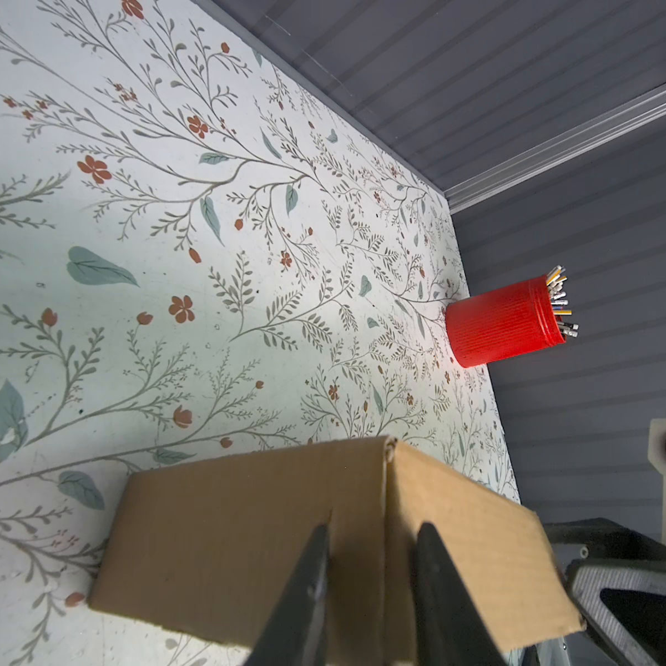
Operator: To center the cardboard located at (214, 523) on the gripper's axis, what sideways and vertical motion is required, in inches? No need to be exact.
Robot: You'd move 2 inches left and 1 inch down.
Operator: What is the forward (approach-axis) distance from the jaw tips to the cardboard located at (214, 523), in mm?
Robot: Estimated 29 millimetres.
